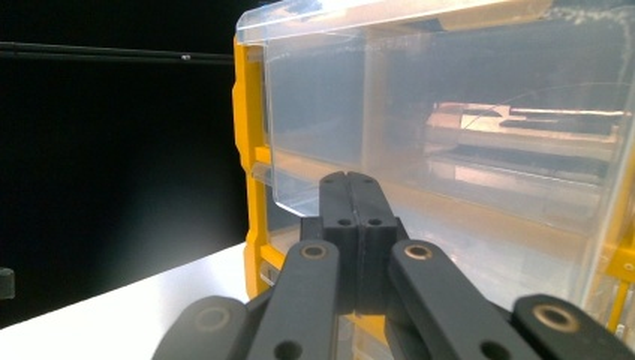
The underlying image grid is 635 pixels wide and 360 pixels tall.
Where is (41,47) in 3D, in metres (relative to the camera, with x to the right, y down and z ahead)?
(-0.797, -0.382, 0.934)

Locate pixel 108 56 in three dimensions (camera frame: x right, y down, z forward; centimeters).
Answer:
(-67.7, -40.0, 104.9)

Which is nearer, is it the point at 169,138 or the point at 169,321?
the point at 169,321

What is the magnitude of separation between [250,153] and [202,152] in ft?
3.62

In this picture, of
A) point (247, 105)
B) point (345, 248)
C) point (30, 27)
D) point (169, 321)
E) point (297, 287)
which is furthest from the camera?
point (30, 27)

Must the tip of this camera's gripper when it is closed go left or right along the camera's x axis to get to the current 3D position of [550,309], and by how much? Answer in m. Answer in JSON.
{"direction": "right", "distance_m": 0.031}

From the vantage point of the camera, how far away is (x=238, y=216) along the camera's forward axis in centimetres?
146.3

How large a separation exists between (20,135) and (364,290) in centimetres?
121.6

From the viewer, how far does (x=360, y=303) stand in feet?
0.29

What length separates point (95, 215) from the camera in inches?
42.37

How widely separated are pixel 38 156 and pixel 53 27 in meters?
0.38

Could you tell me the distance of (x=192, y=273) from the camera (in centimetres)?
48.0

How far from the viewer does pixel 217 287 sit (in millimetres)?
447

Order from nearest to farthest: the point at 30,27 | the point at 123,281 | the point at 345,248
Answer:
the point at 345,248, the point at 30,27, the point at 123,281

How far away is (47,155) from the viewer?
3.199 feet

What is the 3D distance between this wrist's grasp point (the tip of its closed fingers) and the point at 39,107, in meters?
1.19

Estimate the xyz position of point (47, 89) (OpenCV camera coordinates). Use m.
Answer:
(-0.799, -0.267, 0.956)

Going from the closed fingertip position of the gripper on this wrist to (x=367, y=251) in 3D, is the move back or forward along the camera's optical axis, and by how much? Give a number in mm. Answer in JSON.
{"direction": "back", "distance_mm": 28}

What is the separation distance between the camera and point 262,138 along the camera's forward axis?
0.28 meters

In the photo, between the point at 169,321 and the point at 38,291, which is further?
the point at 38,291

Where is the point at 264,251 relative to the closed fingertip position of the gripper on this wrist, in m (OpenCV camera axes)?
(-0.058, 0.061, 0.194)

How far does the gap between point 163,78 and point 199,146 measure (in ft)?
0.91

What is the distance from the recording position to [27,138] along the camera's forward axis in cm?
94.1

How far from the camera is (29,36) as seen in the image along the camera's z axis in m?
0.92

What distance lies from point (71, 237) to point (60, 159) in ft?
0.82

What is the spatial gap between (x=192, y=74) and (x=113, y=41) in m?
0.27
